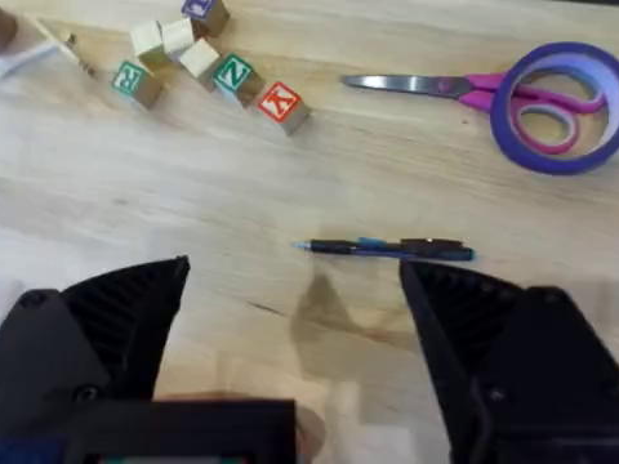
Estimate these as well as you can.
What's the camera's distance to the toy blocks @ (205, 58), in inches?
16.9
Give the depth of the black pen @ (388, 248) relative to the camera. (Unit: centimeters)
38.6
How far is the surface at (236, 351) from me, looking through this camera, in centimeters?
39.8
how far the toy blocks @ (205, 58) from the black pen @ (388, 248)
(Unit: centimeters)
23.9
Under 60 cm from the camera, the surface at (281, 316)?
Yes
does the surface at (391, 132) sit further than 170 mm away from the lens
Yes
